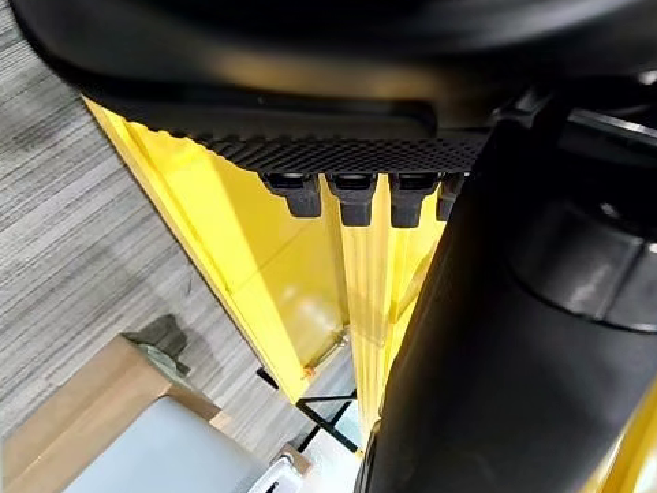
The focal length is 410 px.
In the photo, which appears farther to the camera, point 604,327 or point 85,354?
point 85,354

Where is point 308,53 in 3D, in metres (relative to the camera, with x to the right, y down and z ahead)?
(-0.002, -0.023, 0.050)

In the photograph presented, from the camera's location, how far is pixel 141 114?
6.6cm

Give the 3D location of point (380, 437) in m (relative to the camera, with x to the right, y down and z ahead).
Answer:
(0.010, 0.036, 0.077)

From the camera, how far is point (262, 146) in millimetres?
83

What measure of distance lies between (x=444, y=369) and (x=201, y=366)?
1.30 metres

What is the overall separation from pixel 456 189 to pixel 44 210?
2.479ft

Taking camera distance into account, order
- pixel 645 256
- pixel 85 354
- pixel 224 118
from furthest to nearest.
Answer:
pixel 85 354 > pixel 224 118 > pixel 645 256

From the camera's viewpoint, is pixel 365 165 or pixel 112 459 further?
pixel 112 459

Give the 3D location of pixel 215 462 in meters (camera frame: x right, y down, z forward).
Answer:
(-0.203, 0.393, 0.783)

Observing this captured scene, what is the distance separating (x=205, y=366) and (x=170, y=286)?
15.20 inches

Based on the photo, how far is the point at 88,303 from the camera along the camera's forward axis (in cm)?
85.8

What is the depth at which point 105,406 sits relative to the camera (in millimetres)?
867

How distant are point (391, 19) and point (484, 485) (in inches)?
2.57

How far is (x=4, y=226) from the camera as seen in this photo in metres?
0.69

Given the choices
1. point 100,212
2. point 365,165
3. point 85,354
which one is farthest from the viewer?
point 85,354

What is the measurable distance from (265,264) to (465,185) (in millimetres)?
835

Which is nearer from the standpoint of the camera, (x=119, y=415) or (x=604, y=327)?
(x=604, y=327)

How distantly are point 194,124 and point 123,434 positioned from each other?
921 mm

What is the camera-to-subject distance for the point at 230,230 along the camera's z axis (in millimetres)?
750

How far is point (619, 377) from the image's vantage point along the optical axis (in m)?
0.05

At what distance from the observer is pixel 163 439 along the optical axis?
81.5 cm

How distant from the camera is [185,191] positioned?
646 mm
